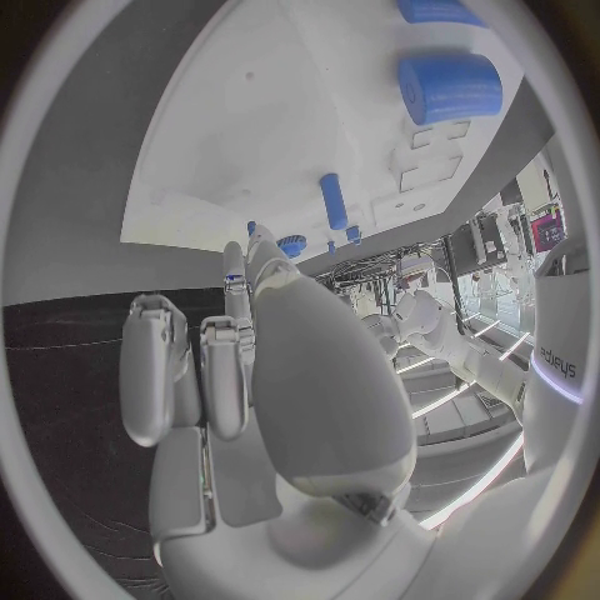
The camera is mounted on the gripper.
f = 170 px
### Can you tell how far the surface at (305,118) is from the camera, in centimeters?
8.4 cm

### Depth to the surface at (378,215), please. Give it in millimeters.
242 mm

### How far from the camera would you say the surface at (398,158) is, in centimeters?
11.4 cm

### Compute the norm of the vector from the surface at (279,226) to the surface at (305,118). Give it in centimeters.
14.7 cm

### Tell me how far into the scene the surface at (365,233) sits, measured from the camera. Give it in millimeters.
324 mm

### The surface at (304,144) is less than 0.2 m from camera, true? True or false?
true

